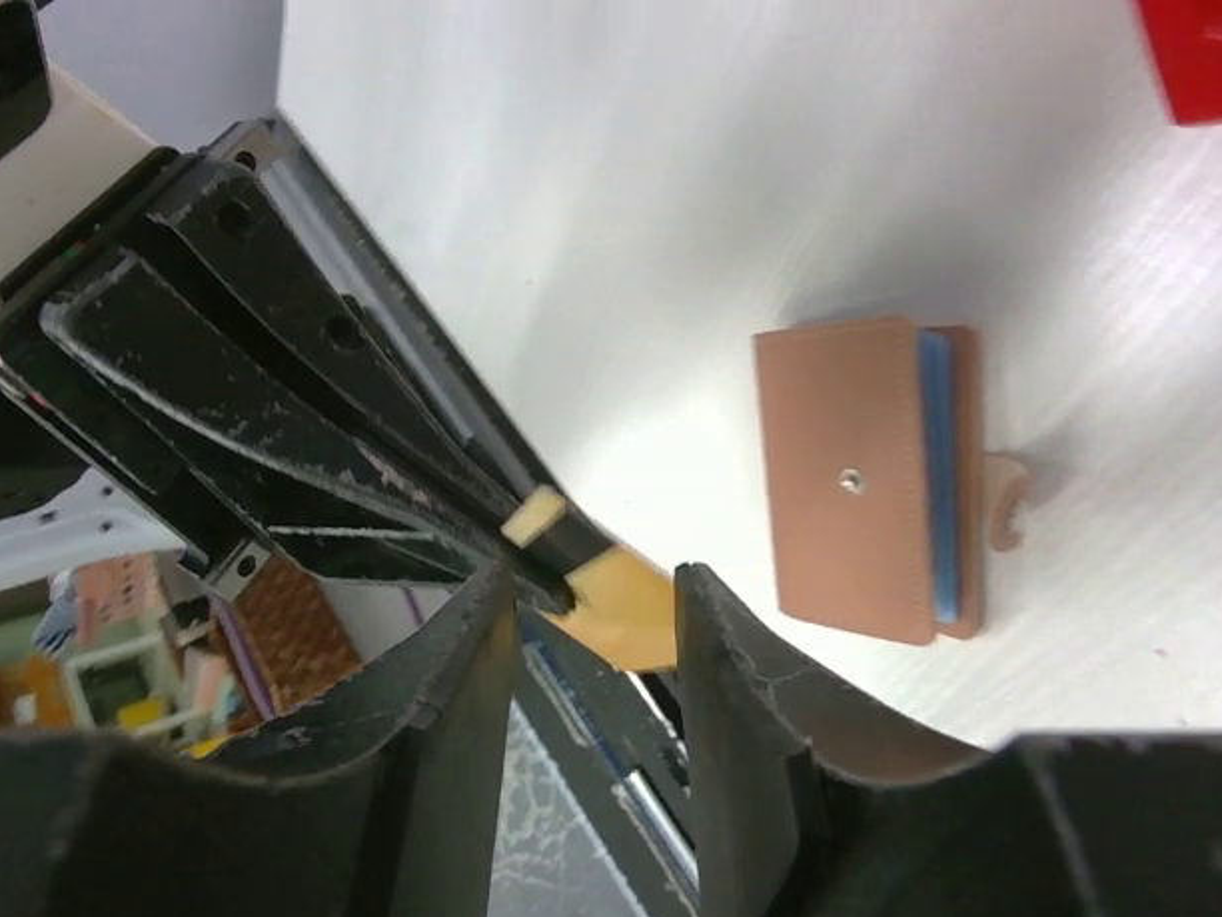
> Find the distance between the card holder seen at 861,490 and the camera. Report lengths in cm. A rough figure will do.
28 cm
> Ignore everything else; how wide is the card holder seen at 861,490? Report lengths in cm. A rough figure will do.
7 cm
